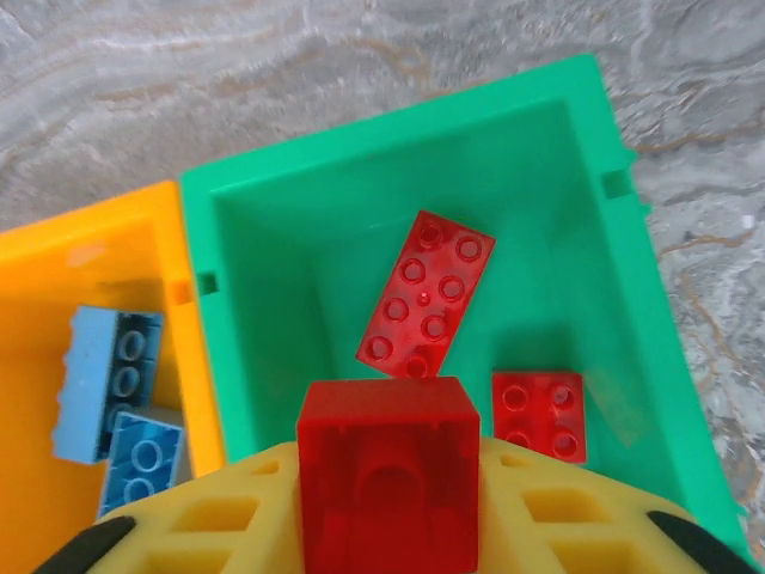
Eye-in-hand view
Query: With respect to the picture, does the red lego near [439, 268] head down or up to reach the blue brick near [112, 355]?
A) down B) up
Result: A)
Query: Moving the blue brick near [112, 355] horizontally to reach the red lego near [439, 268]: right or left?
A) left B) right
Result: B)
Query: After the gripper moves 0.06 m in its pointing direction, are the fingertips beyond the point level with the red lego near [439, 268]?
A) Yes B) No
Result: B)
